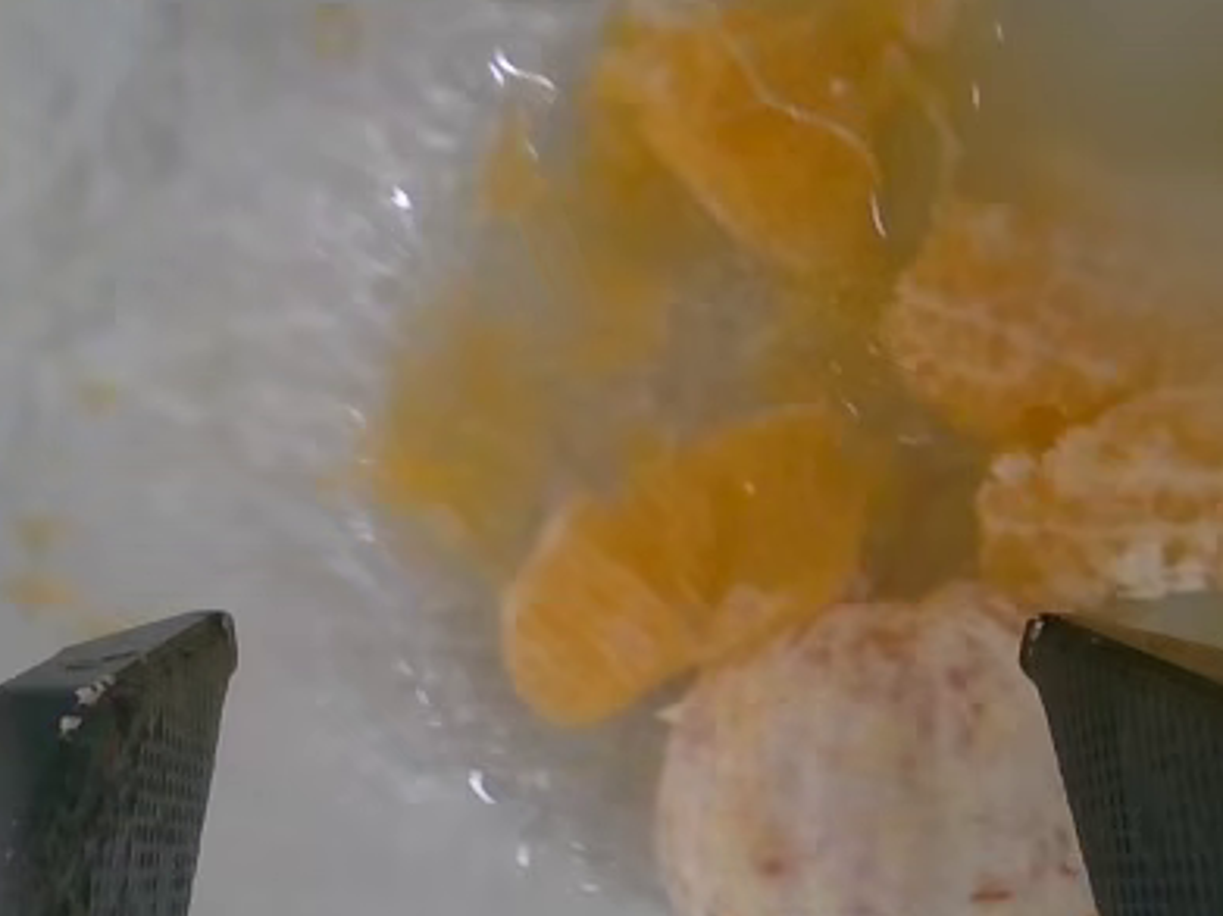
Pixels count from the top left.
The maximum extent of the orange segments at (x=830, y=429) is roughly 47 mm.
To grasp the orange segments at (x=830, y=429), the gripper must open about 25 mm.
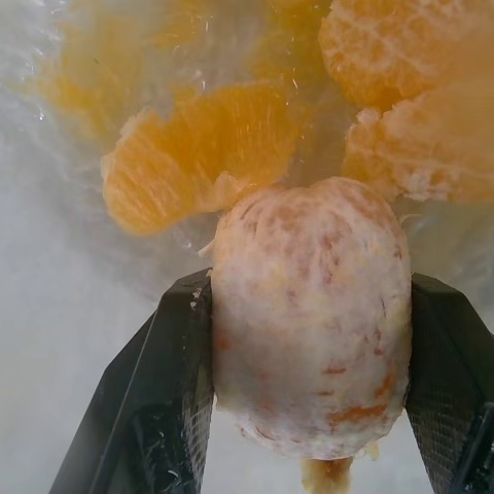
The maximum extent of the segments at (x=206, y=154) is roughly 42 mm.
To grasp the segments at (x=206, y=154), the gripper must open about 23 mm.
